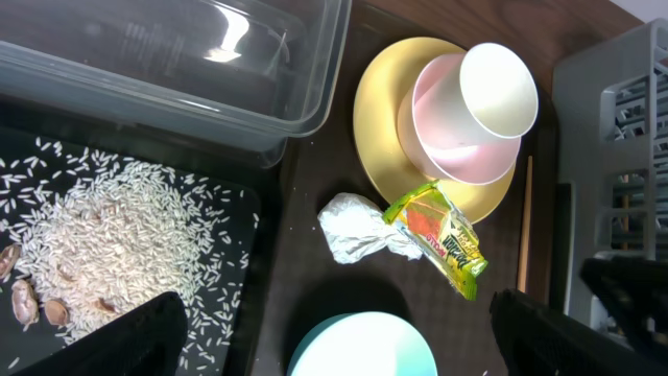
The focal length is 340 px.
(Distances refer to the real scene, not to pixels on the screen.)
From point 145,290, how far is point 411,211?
202mm

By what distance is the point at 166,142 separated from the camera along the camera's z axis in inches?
9.76

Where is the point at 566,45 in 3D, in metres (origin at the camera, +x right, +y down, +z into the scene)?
(0.299, -0.187, 0.437)

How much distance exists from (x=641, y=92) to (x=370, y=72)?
0.269 meters

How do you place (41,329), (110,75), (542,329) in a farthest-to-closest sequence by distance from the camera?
(41,329) → (110,75) → (542,329)

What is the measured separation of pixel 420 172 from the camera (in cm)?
32.3

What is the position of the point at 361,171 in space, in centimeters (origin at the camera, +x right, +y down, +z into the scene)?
(2.2, -1.5, 30.6)

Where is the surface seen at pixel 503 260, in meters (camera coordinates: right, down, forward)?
(0.173, 0.074, 0.350)

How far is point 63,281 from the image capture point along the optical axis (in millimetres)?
217

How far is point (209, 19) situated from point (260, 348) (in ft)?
0.857

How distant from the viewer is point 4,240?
21.2cm

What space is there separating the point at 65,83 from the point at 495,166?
311 millimetres

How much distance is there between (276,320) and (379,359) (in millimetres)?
93

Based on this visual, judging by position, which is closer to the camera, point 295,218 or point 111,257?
point 111,257

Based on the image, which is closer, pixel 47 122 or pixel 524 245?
pixel 47 122

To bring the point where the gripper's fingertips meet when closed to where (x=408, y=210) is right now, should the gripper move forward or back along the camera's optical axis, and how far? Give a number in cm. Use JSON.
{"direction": "forward", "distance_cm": 17.4}

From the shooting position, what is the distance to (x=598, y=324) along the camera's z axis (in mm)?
306

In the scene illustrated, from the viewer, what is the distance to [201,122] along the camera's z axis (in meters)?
0.205

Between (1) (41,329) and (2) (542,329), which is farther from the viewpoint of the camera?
(1) (41,329)

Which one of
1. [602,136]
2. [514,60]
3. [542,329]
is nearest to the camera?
[542,329]

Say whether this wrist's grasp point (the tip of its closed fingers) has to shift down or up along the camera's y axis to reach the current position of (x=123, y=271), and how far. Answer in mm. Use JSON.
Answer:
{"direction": "down", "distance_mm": 22}

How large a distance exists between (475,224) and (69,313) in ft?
1.119

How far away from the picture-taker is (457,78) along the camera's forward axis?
245mm

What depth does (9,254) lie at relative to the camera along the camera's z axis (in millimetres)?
212

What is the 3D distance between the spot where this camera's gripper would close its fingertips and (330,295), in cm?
19.3

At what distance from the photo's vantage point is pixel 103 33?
0.801 ft

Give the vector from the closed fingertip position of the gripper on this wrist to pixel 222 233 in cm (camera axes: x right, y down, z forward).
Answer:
(-8.6, 0.0, 16.4)
